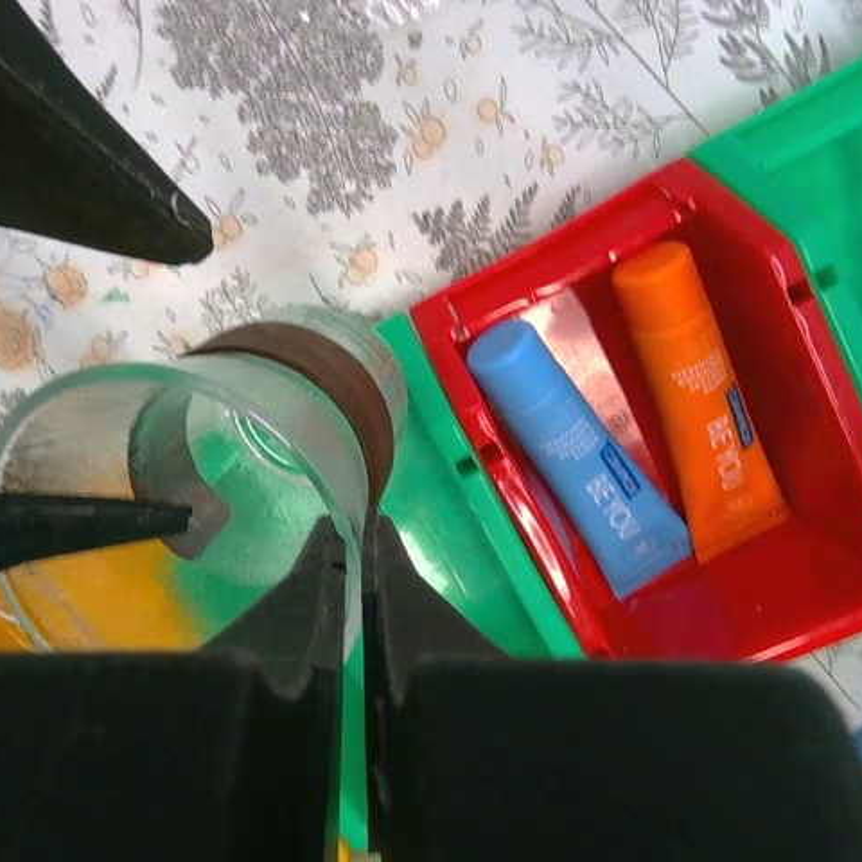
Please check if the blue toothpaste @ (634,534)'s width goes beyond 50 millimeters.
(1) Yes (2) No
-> (2)
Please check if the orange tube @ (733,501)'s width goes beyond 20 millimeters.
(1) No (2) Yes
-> (2)
